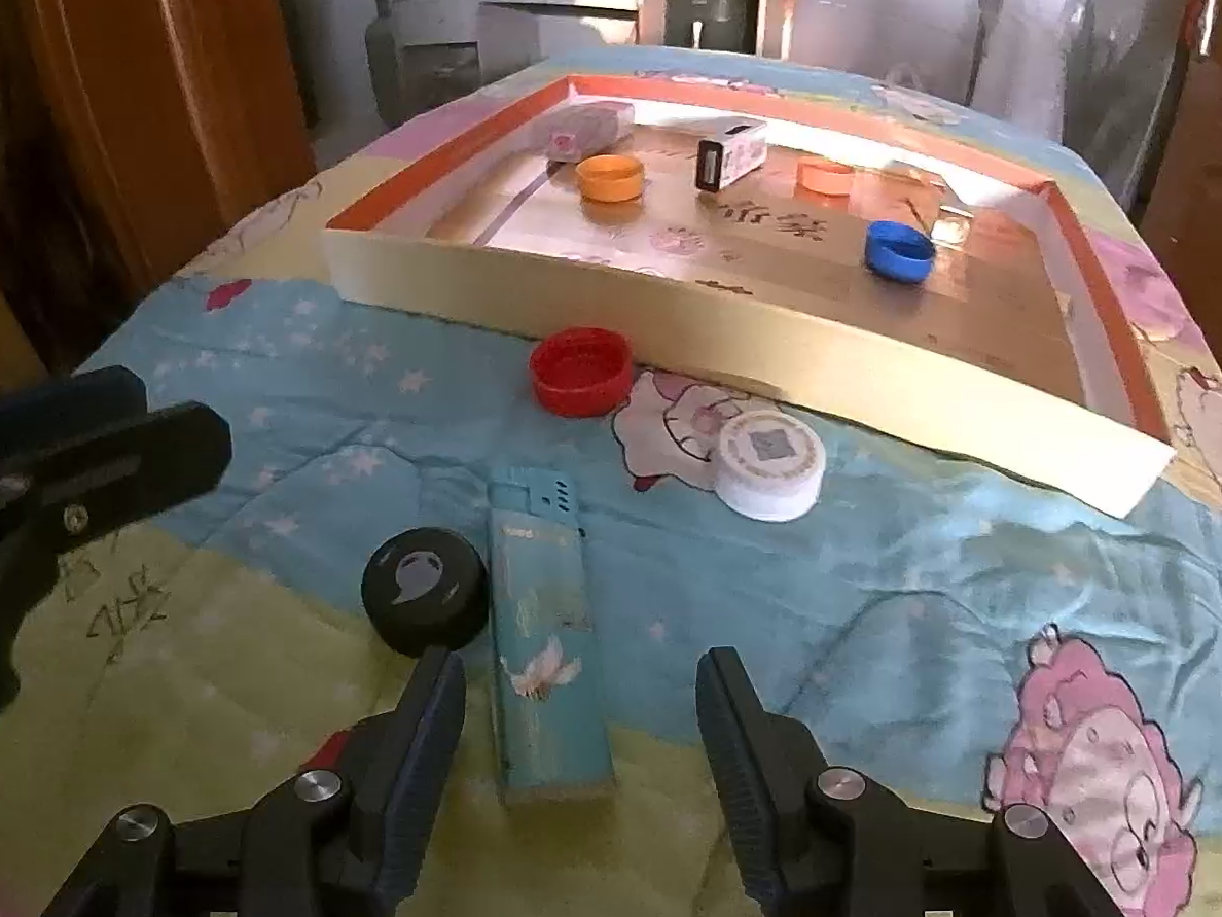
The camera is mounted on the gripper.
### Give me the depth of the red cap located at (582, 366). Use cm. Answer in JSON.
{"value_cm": 18.9}

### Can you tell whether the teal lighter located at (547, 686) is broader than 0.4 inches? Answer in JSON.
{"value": true}

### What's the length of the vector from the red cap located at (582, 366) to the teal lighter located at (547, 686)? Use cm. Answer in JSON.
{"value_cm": 10.3}

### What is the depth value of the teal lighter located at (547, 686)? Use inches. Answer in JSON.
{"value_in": 4.8}

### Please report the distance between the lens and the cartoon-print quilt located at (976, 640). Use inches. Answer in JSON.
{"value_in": 5.2}

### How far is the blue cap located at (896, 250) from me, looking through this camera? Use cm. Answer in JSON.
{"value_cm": 22.6}

